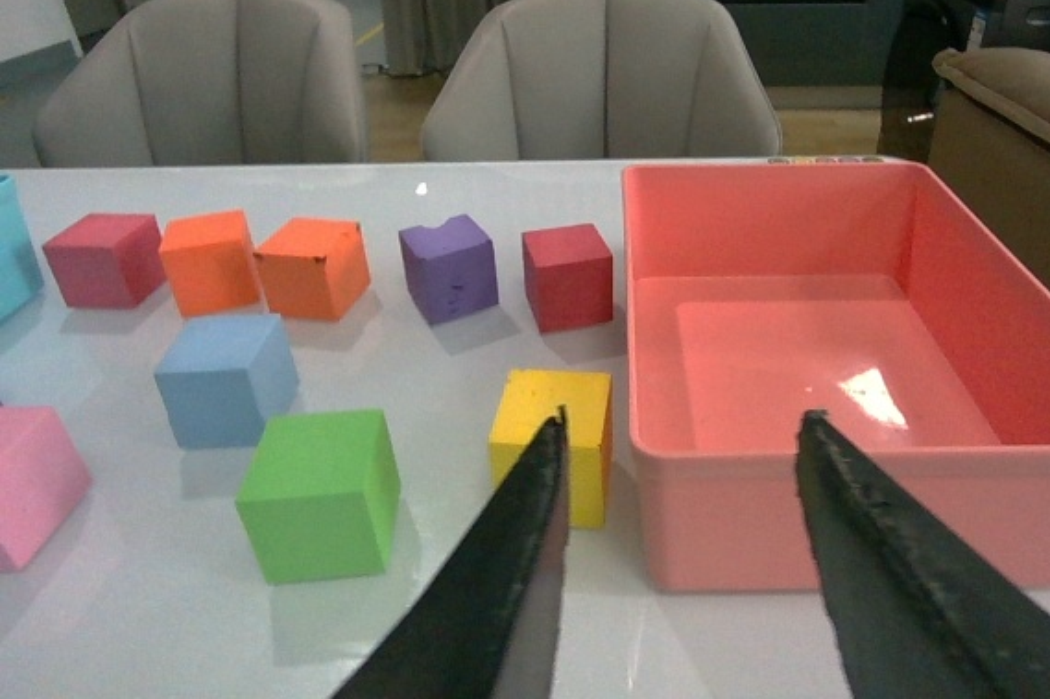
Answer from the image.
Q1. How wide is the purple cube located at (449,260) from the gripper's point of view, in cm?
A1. About 8 centimetres.

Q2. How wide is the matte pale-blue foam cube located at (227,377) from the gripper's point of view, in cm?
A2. About 9 centimetres.

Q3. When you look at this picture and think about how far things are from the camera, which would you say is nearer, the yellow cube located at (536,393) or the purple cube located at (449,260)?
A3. The yellow cube.

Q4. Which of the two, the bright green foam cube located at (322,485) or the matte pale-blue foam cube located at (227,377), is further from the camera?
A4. The matte pale-blue foam cube.

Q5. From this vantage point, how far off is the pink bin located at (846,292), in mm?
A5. About 610 millimetres.

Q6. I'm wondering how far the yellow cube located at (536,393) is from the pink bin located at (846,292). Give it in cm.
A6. About 32 centimetres.

